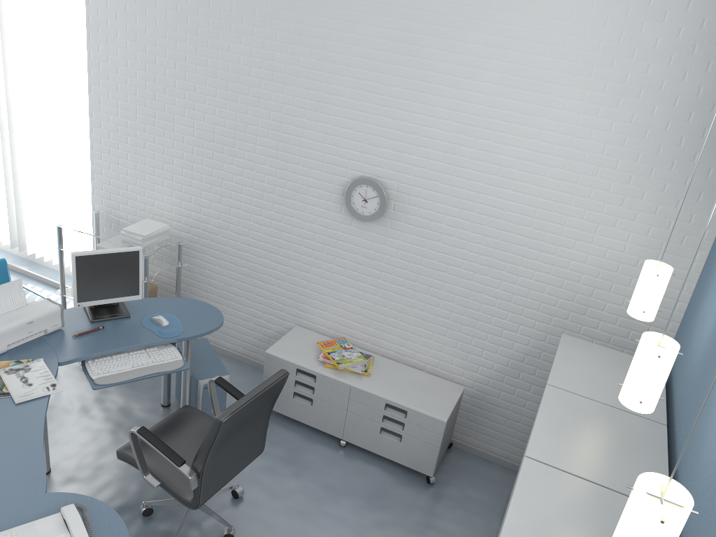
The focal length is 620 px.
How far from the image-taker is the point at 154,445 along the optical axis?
111 inches

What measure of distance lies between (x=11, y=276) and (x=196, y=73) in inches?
106

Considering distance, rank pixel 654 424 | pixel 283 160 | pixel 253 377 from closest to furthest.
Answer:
pixel 654 424
pixel 283 160
pixel 253 377

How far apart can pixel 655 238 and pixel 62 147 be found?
4.32m

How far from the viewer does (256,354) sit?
15.3ft

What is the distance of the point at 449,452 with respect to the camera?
408 centimetres

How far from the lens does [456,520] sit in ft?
11.7

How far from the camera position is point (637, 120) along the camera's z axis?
3.11 meters

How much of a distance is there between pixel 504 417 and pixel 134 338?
2.30 meters

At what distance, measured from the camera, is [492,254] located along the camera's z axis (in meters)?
3.64

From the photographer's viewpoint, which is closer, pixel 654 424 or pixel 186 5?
pixel 654 424

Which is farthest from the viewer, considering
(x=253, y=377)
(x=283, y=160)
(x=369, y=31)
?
(x=253, y=377)

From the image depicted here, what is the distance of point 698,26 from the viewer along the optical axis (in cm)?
288

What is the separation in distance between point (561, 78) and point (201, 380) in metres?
2.63

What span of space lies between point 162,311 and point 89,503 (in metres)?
1.51

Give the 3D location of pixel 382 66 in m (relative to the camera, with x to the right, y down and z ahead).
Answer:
(0.14, -1.16, 3.55)

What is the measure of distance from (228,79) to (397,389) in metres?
2.24

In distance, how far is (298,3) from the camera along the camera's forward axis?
3.64 meters

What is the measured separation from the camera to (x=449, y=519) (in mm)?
3554

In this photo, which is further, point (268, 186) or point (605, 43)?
point (268, 186)

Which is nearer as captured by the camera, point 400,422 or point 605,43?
point 605,43

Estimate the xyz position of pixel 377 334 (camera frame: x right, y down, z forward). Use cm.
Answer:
(13, 44, 415)

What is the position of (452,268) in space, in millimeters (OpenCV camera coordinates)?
(576, -2, 3772)
